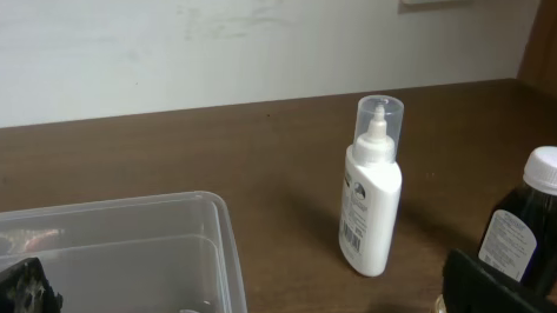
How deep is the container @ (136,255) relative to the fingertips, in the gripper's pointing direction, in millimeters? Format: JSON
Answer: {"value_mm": 142}
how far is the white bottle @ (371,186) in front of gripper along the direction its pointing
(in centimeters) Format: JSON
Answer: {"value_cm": 15.9}
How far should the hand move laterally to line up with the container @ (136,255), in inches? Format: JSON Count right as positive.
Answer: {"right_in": -2.7}
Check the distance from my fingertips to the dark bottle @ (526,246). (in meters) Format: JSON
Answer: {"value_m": 0.262}
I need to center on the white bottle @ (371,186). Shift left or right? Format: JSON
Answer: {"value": "right"}
